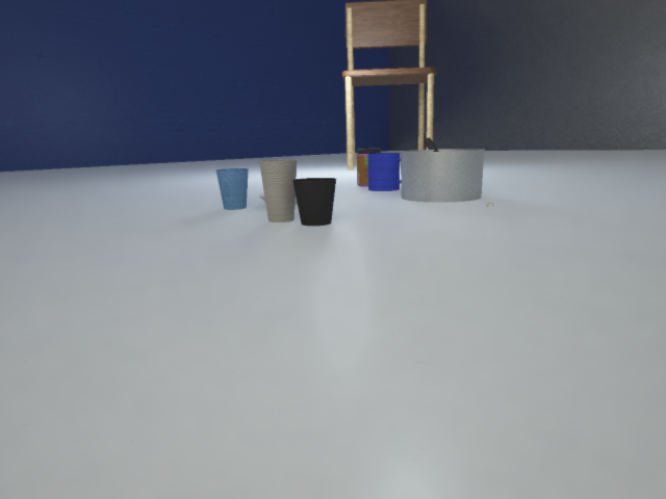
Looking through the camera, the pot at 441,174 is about 44 in away.
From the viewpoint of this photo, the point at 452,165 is 43 in away.
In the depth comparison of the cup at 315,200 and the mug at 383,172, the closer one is the cup.
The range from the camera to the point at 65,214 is 44 in.
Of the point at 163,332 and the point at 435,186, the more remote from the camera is the point at 435,186.
